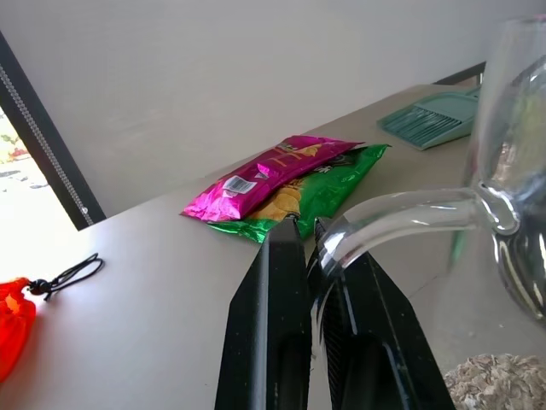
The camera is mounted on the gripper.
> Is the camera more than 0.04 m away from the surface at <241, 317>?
Yes.
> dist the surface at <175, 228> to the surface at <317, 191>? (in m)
Around 0.195 m.
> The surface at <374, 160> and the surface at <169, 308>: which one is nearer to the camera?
The surface at <169, 308>.
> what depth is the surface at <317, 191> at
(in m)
Around 0.348 m.
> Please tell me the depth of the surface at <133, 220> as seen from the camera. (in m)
Around 0.487 m.
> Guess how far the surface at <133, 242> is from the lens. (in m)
Around 0.429 m.
